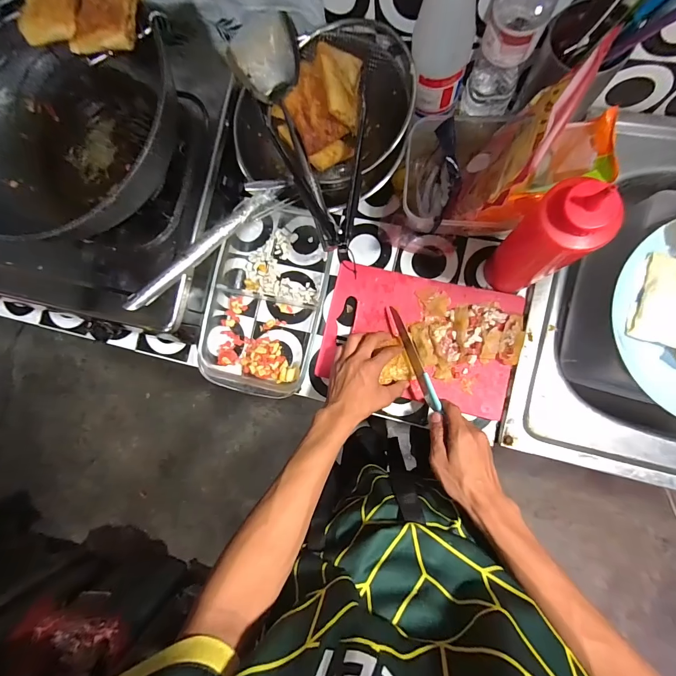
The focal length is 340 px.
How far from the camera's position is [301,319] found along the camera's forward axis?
1.787 feet

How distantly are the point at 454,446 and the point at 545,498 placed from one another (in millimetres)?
1011

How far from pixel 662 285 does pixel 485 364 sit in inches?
8.77

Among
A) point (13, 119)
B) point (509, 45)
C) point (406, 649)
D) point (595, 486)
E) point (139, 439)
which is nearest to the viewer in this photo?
point (406, 649)

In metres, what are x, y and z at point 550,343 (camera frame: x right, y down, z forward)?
(0.302, 0.007, 0.482)

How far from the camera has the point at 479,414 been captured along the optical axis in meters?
0.491

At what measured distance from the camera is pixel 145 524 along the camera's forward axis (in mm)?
1328

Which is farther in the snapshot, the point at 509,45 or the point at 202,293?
the point at 202,293

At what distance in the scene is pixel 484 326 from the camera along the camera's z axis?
0.482 metres

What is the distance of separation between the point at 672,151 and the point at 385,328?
475 mm

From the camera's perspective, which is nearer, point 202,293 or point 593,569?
point 202,293

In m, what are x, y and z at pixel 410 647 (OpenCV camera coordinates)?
(0.060, 0.256, 0.282)

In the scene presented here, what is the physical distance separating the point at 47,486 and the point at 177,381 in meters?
0.722

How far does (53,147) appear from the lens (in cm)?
45.8

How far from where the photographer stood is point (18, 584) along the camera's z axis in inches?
43.01

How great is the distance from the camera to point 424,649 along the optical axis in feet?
0.926

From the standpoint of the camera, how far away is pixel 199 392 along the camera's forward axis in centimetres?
136.4

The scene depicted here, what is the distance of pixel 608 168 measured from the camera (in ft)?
1.204

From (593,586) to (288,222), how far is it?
1.515m

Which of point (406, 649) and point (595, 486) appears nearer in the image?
point (406, 649)

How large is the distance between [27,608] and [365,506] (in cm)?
134.0

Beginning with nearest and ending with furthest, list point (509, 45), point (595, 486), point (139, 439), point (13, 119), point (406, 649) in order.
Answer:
point (406, 649) → point (509, 45) → point (13, 119) → point (595, 486) → point (139, 439)

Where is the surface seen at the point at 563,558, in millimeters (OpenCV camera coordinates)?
(745, 727, 1122)
